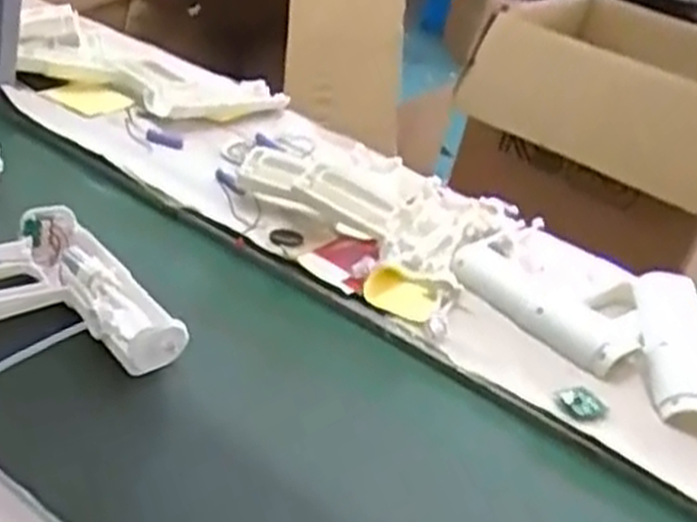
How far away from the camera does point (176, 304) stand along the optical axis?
0.870 m

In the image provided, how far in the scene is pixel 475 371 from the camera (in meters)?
0.880

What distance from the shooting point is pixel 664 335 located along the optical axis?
0.966 m

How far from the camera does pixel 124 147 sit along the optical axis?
1116mm

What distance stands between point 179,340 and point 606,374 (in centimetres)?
42.9

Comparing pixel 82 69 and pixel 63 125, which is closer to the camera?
pixel 63 125

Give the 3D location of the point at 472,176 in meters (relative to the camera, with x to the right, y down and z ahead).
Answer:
(0.235, -0.163, 1.798)

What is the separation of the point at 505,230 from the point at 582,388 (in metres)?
0.257

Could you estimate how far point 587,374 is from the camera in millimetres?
921

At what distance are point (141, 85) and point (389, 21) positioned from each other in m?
0.554

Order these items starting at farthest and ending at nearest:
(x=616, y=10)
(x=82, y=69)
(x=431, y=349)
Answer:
1. (x=616, y=10)
2. (x=82, y=69)
3. (x=431, y=349)

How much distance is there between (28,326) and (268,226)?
33.0cm

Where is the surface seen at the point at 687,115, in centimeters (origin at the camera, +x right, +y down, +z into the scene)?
(52.7, -22.9, 150.6)

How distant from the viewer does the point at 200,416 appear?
31.79 inches

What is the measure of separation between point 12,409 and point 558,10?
60.31 inches

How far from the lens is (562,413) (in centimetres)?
86.6

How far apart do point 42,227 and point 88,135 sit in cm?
29.4

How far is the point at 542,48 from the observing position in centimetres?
162.9

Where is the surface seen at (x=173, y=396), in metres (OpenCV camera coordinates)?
(-0.158, 0.123, 0.802)

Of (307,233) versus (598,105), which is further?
(598,105)

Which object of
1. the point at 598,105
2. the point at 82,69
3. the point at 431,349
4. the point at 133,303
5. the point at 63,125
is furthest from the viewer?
the point at 598,105

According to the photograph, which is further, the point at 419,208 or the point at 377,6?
the point at 377,6

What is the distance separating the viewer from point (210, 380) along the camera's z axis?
32.65 inches
